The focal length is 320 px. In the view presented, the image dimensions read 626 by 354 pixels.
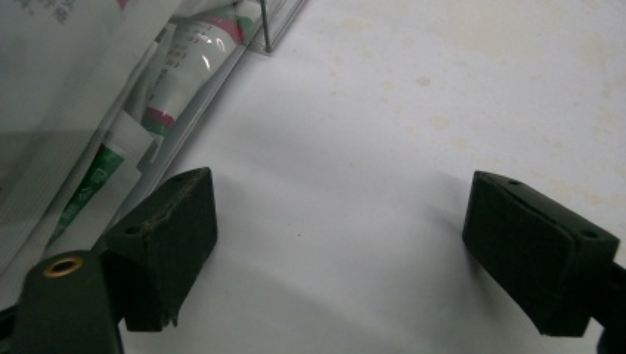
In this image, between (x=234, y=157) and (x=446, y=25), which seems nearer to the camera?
(x=234, y=157)

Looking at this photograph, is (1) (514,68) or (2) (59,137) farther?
(1) (514,68)

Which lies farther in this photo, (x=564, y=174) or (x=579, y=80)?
(x=579, y=80)

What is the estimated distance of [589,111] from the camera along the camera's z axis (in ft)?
0.42

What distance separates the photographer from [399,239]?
0.10 m

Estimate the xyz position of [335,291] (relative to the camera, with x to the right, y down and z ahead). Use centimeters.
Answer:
(0.7, 3.4, 9.5)

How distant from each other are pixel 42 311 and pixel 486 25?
18.2cm

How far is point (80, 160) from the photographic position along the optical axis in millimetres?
71

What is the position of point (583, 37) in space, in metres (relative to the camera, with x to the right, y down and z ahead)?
(0.124, -0.064, 0.146)

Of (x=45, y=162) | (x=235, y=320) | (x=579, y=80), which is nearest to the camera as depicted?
(x=45, y=162)

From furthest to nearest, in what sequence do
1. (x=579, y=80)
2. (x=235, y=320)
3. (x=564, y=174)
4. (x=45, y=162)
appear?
1. (x=579, y=80)
2. (x=564, y=174)
3. (x=235, y=320)
4. (x=45, y=162)

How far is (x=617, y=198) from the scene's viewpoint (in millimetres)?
110

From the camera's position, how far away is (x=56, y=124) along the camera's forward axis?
63 mm

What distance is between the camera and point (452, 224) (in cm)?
10.4

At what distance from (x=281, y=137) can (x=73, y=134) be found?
0.213 ft

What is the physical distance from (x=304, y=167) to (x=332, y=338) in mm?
55

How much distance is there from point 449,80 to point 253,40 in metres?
0.08

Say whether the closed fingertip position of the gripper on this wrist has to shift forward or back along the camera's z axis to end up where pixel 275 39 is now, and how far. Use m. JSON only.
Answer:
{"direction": "forward", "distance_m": 0.026}

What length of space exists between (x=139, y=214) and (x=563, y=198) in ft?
0.42

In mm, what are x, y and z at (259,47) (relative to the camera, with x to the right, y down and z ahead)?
(-23, -55, 136)

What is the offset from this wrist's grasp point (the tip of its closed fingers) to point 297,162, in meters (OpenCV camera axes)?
(-0.014, -0.011, 0.002)

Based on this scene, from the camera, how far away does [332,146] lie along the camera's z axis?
0.12 meters

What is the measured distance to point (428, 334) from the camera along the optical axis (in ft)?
0.29

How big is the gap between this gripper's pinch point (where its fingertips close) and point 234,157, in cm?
3.9

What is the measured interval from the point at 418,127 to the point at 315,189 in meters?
0.05

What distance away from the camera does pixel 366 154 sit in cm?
11.6

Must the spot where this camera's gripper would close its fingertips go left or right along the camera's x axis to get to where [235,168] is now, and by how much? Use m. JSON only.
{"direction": "left", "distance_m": 0.036}
